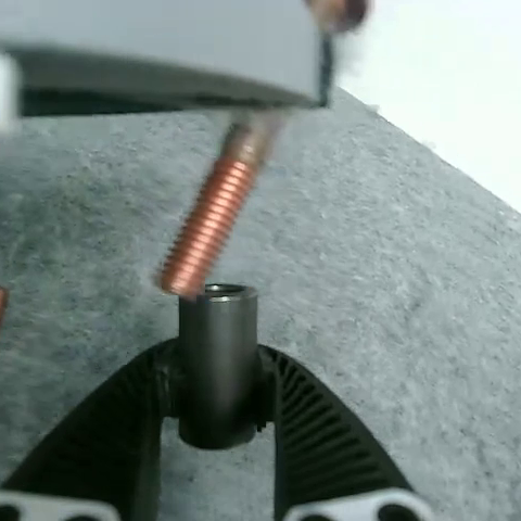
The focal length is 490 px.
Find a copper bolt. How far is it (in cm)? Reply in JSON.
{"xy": [199, 244], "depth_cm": 9.1}
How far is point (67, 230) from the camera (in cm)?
24.2
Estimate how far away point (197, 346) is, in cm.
11.1
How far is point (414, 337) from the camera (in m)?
0.27
